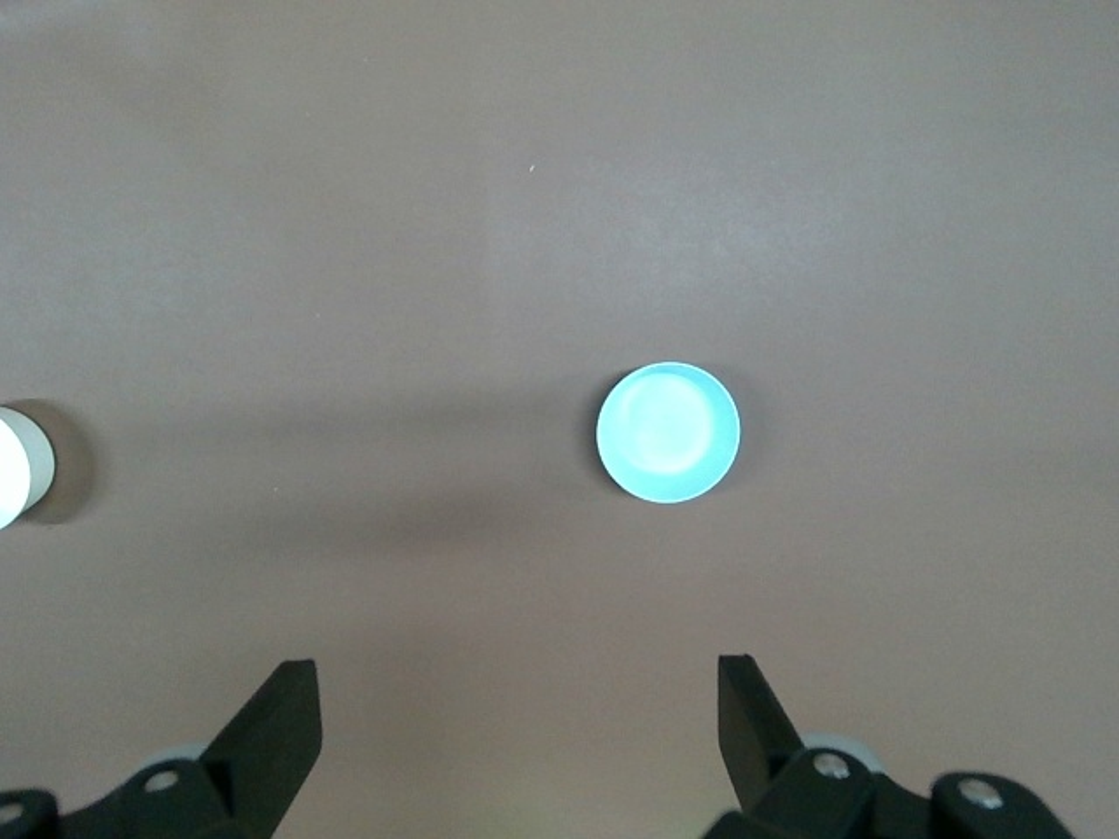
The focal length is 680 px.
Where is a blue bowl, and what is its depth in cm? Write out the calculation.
Pixel: (668, 432)
Edge pixels: (603, 465), (733, 400)
Size in pixels = √((733 − 603)² + (465 − 400)²) = 145 px
True size ≈ 12.5 cm
Depth = focal length × true size ÷ size in pixels = 680 × 12.5 ÷ 145 = 58.6 cm
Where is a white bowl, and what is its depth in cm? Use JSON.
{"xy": [13, 465], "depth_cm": 56.7}
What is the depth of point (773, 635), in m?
0.645
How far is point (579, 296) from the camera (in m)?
0.597
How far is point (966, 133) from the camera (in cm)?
56.7
